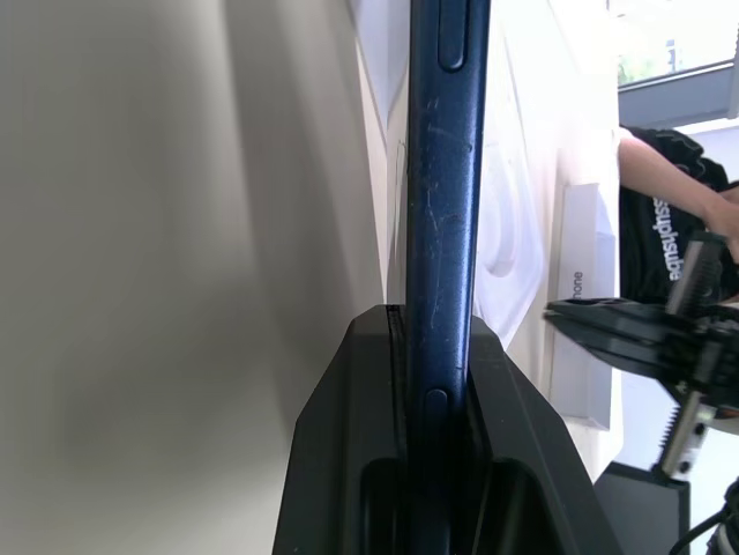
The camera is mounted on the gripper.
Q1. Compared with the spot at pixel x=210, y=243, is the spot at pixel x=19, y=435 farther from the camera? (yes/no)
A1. No

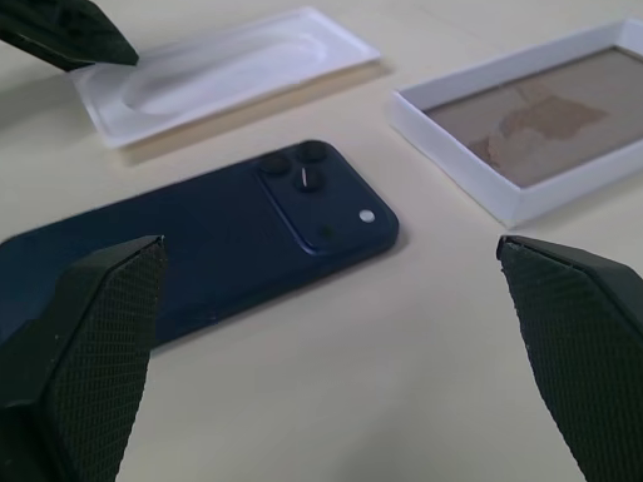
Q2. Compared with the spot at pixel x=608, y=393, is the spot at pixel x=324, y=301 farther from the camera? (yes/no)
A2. Yes

